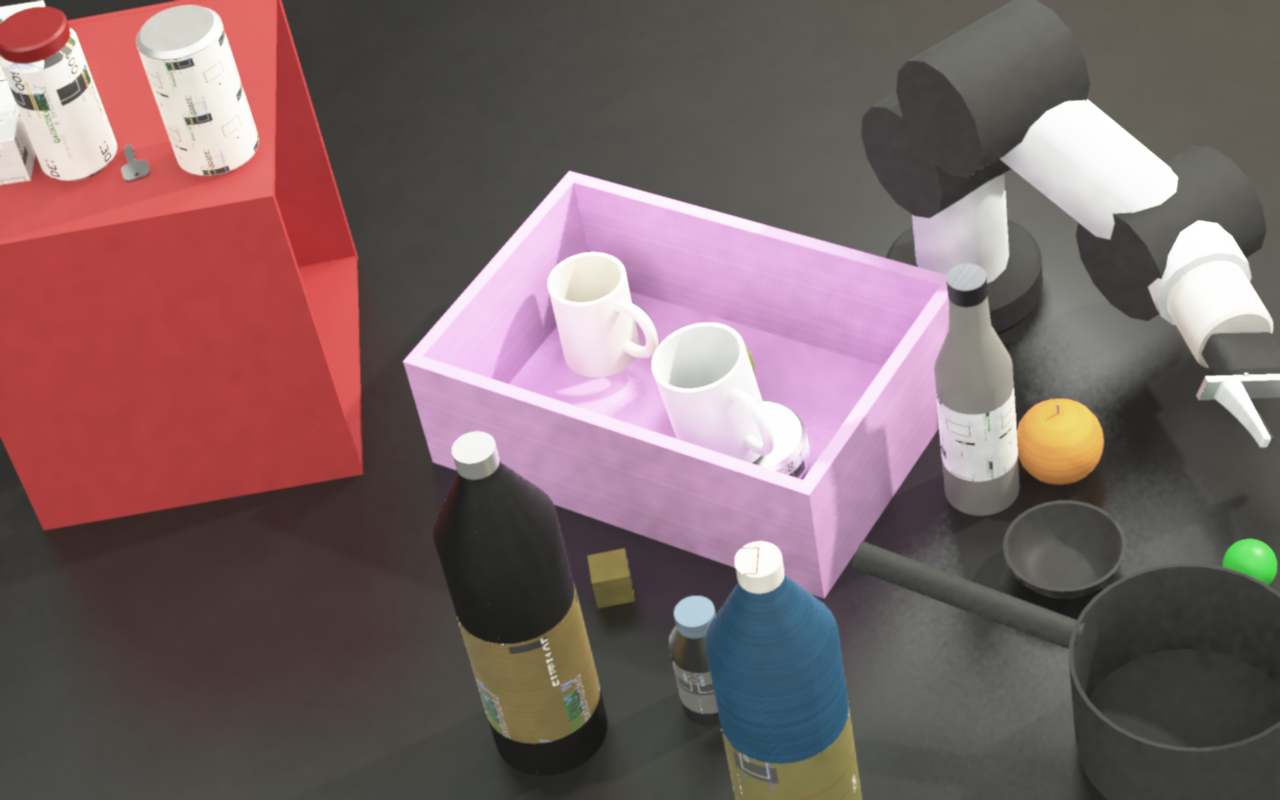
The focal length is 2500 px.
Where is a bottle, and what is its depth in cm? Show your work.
Pixel: (780, 687)
Opposite edges: (713, 684), (842, 666)
Size in the image = √((842 - 713)² + (684 - 666)²) = 130 px
Real size ≈ 8.5 cm
Depth = focal length × real size / size in the image = 2500 × 8.5 / 130 = 163.5 cm
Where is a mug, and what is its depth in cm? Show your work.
Pixel: (598, 315)
Opposite edges: (568, 258), (622, 369)
Size in the image = √((622 - 568)² + (369 - 258)²) = 123 px
Real size ≈ 10.7 cm
Depth = focal length × real size / size in the image = 2500 × 10.7 / 123 = 217.5 cm
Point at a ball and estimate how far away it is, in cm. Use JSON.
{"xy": [1252, 560], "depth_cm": 188.2}
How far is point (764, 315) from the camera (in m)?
2.176
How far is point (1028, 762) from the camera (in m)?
1.826
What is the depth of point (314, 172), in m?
2.269
